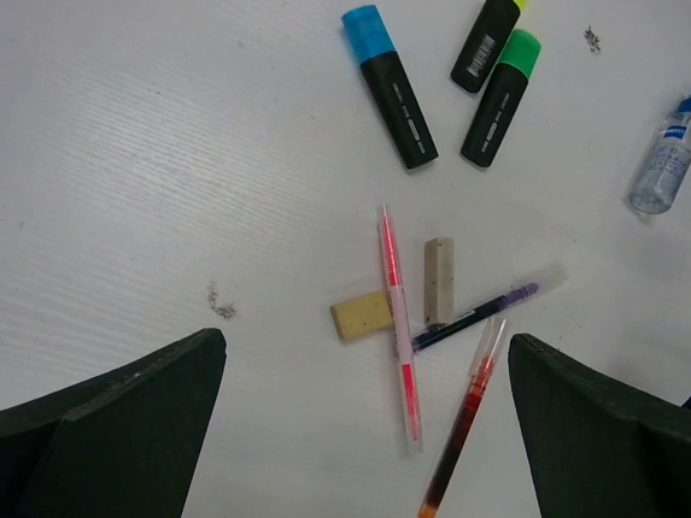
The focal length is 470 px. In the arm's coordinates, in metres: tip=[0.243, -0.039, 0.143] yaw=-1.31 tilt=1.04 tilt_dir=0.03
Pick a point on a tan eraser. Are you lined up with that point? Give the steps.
Tan eraser: at (439, 280)
Spot straight below the gripper: (287, 340)
Offset right in the picture: about 0.090 m
Offset up in the picture: about 0.038 m
Picture right, in the arm's axes = (cos(yaw), sin(yaw)) = (cos(-1.31), sin(-1.31)) = (0.258, -0.966)
Picture up, in the arm's axes = (-sin(yaw), cos(yaw)) = (0.966, 0.258)
Move = offset right * picture right + offset up * picture up = 0.090 * (0.258, -0.966) + 0.038 * (0.966, 0.258) = (0.060, -0.077) m
New position = tip + move = (0.243, -0.039) + (0.060, -0.077) = (0.303, -0.116) m
Length of the move = sqrt(0.060^2 + (-0.077)^2) = 0.098 m
Lined up (within 0.02 m)? 0.098 >= 0.02, so no
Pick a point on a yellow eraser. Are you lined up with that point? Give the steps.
Yellow eraser: at (362, 316)
Spot straight below the gripper: (287, 340)
Offset right in the picture: about 0.041 m
Offset up in the picture: about 0.015 m
Picture right, in the arm's axes = (cos(yaw), sin(yaw)) = (cos(-1.31), sin(-1.31)) = (0.258, -0.966)
Picture up, in the arm's axes = (-sin(yaw), cos(yaw)) = (0.966, 0.258)
Move = offset right * picture right + offset up * picture up = 0.041 * (0.258, -0.966) + 0.015 * (0.966, 0.258) = (0.025, -0.036) m
New position = tip + move = (0.243, -0.039) + (0.025, -0.036) = (0.268, -0.075) m
Length of the move = sqrt(0.025^2 + (-0.036)^2) = 0.044 m
Lined up (within 0.02 m)? 0.044 >= 0.02, so no
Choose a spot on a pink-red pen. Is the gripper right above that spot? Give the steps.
Pink-red pen: at (399, 339)
Spot straight below the gripper: (287, 340)
Offset right in the picture: about 0.065 m
Offset up in the picture: about 0.001 m
Picture right, in the arm's axes = (cos(yaw), sin(yaw)) = (cos(-1.31), sin(-1.31)) = (0.258, -0.966)
Picture up, in the arm's axes = (-sin(yaw), cos(yaw)) = (0.966, 0.258)
Move = offset right * picture right + offset up * picture up = 0.065 * (0.258, -0.966) + 0.001 * (0.966, 0.258) = (0.018, -0.063) m
New position = tip + move = (0.243, -0.039) + (0.018, -0.063) = (0.261, -0.102) m
Length of the move = sqrt(0.018^2 + (-0.063)^2) = 0.066 m
Lined up (within 0.02 m)? 0.066 >= 0.02, so no
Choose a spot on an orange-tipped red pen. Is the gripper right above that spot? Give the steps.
Orange-tipped red pen: at (464, 429)
Spot straight below the gripper: (287, 340)
Offset right in the picture: about 0.114 m
Offset up in the picture: about -0.056 m
Picture right, in the arm's axes = (cos(yaw), sin(yaw)) = (cos(-1.31), sin(-1.31)) = (0.258, -0.966)
Picture up, in the arm's axes = (-sin(yaw), cos(yaw)) = (0.966, 0.258)
Move = offset right * picture right + offset up * picture up = 0.114 * (0.258, -0.966) + (-0.056) * (0.966, 0.258) = (-0.025, -0.125) m
New position = tip + move = (0.243, -0.039) + (-0.025, -0.125) = (0.218, -0.164) m
Length of the move = sqrt((-0.025)^2 + (-0.125)^2) = 0.127 m
Lined up (within 0.02 m)? 0.127 >= 0.02, so no
